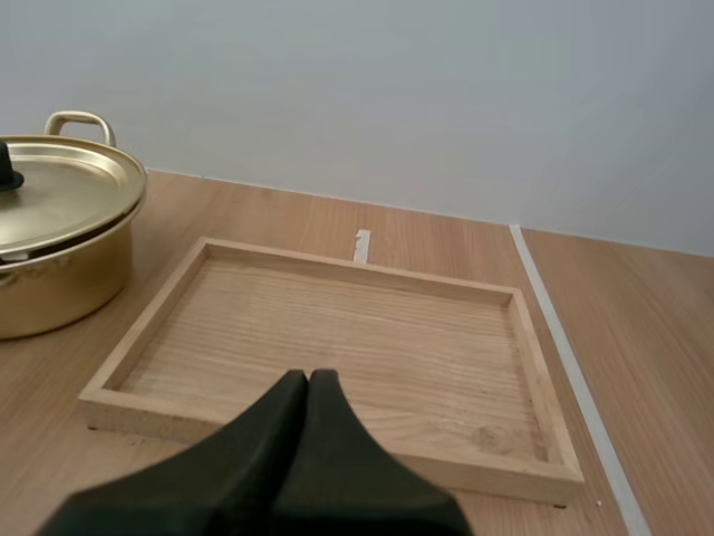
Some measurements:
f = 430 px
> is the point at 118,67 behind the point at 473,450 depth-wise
yes
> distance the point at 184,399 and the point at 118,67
35.2 centimeters
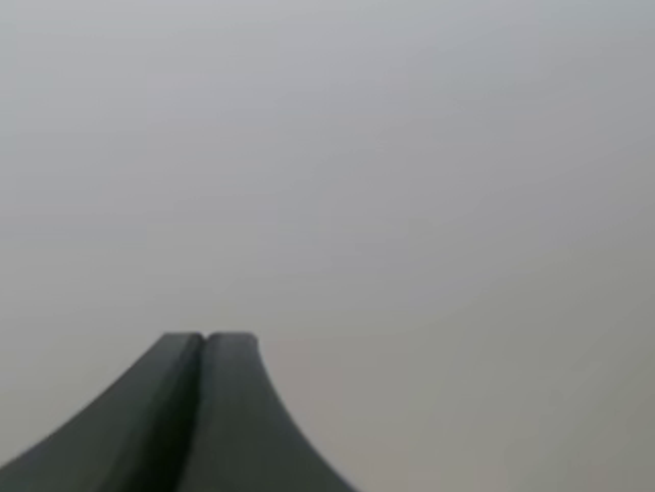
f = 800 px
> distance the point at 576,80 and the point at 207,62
22.8 centimeters
